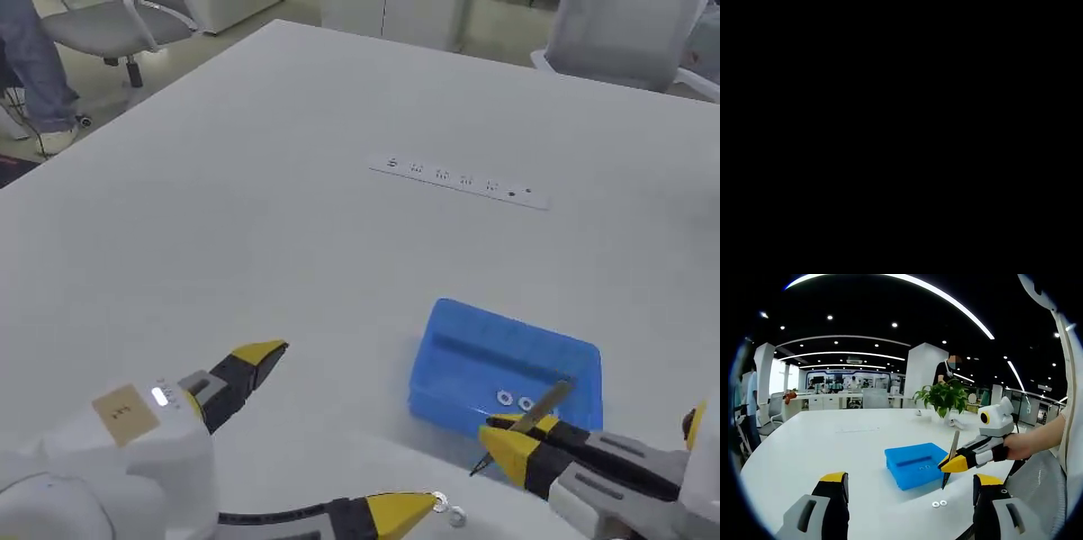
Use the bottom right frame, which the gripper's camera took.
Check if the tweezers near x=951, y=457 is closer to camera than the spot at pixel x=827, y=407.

Yes.

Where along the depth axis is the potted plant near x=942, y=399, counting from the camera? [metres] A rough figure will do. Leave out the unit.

0.74

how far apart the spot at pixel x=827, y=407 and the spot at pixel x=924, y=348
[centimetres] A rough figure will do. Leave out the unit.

280

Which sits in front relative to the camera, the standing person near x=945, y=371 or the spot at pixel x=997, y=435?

spot at pixel x=997, y=435

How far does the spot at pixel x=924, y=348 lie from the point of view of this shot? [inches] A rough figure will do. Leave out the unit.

108

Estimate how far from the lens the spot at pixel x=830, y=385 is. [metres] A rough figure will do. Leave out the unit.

4.06

